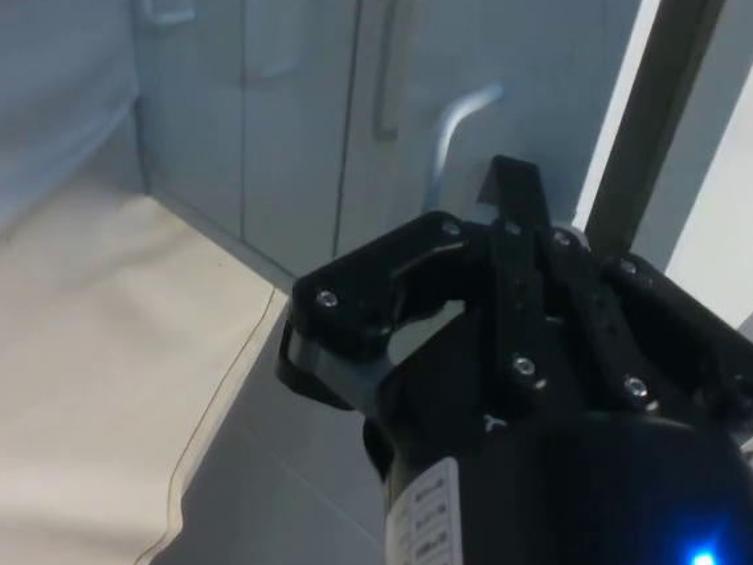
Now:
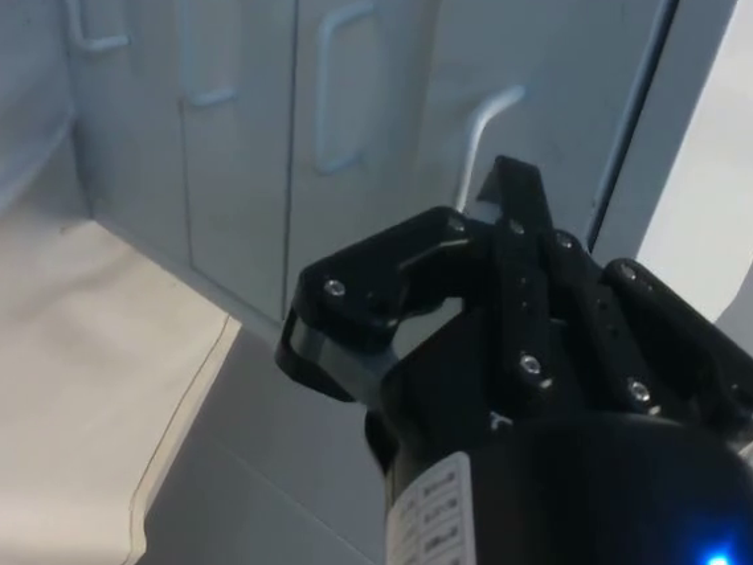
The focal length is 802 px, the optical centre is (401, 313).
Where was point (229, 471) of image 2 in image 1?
[260, 467]
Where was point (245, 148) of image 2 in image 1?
[303, 121]
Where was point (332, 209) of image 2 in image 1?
[386, 181]
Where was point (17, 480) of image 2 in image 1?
[64, 450]
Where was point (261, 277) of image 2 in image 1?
[311, 250]
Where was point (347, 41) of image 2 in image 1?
[410, 11]
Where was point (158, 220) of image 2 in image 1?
[213, 195]
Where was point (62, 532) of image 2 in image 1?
[103, 505]
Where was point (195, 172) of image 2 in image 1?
[252, 146]
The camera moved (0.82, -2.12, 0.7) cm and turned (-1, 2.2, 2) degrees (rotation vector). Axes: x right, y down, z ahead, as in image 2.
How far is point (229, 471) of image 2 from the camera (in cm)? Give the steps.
Same point in image 1: (260, 467)
Lens distortion: small
With the camera's turn undone = (260, 467) rotated by (1, -2.2, -2) degrees = (234, 459)
Shift in y = 459 - 471 = -12 px
Pixels from centre = 459 - 313 = 146 px
Depth = (focal length * move down - pixels from centre * move ahead) / shift = (802 * (-2.12) - 146 * 0.7) / (-12) = (-1700.24 - 102.2) / (-12) = -1802.44 / (-12) = 150.2 cm
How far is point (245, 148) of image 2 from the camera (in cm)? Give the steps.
Same point in image 1: (303, 121)
Lens distortion: small
With the camera's turn undone = (303, 121) rotated by (1, -2.2, -2) degrees = (264, 109)
Shift in y = 109 - 148 = -39 px
Pixels from centre = 109 - 313 = -204 px
Depth = (focal length * move down - pixels from centre * move ahead) / shift = (802 * (-2.12) - (-204) * 0.7) / (-39) = (-1700.24 - (-142.8)) / (-39) = -1557.44 / (-39) = 39.9 cm
